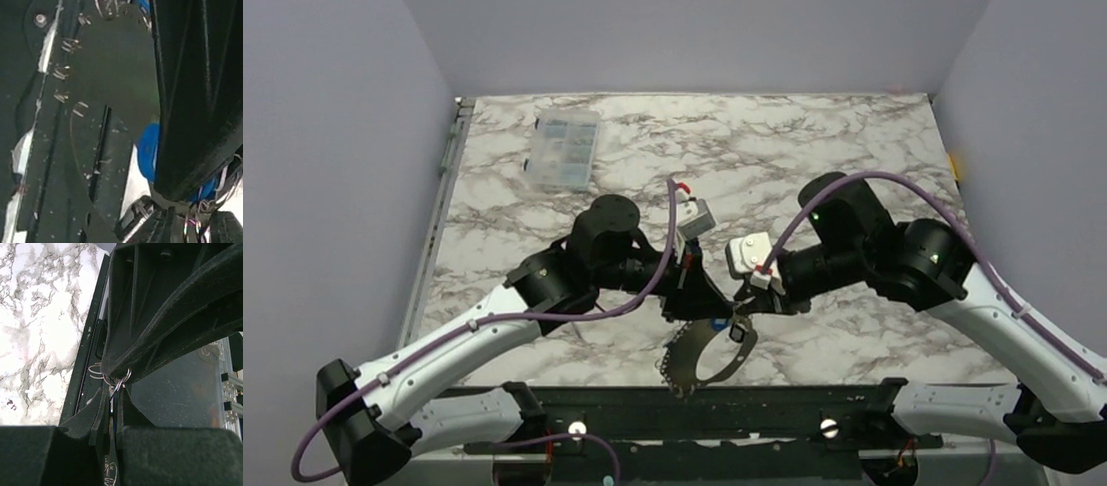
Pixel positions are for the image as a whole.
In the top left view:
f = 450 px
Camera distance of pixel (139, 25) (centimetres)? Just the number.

20.9

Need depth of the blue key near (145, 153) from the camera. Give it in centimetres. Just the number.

17.3

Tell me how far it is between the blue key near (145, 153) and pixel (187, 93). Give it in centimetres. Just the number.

4.3

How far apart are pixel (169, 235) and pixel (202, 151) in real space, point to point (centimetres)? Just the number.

2.9

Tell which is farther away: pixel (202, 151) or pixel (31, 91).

pixel (31, 91)

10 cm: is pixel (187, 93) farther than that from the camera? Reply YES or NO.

YES

